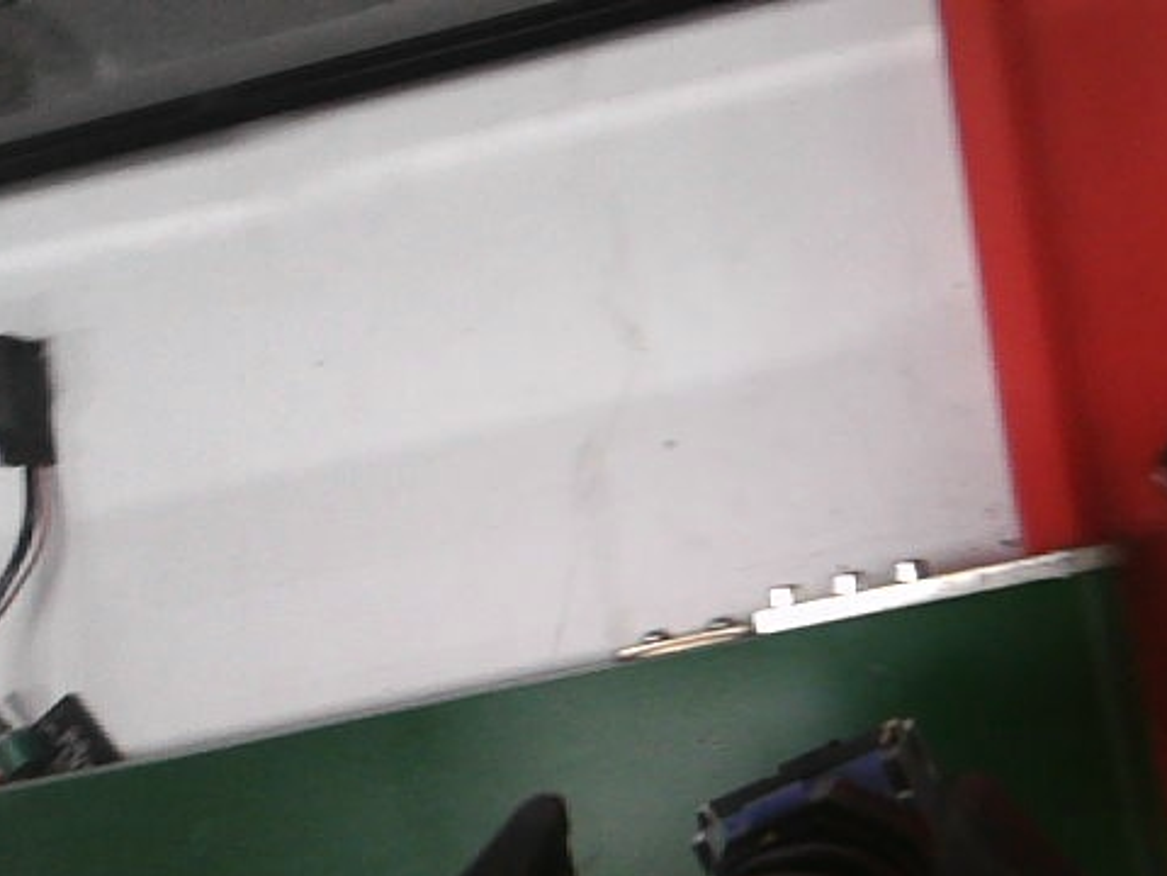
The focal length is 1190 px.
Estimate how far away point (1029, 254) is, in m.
0.29
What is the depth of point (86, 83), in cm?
31.2
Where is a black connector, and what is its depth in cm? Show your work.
Location: (8, 363)
Edge pixels: (14, 337), (14, 465)
Span in the image = 465 − 337 = 128 px
Actual span ≈ 3.8 cm
Distance from the camera = focal length × actual span / span in the image = 1190 × 3.8 / 128 = 35.3 cm
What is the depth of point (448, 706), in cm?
27.0
